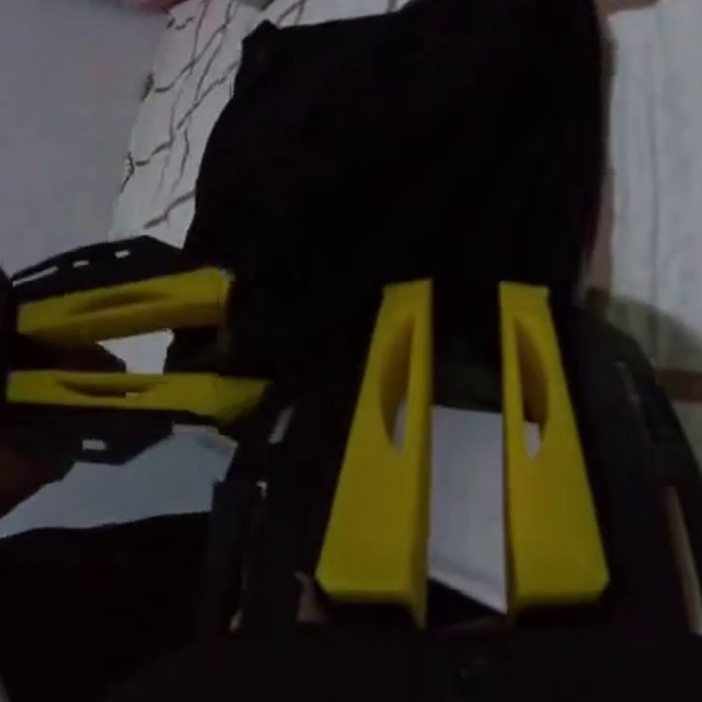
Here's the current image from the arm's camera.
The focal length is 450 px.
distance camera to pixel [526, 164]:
19.7 cm.
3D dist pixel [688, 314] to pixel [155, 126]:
111.1 cm.
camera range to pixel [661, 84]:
14.0 cm.
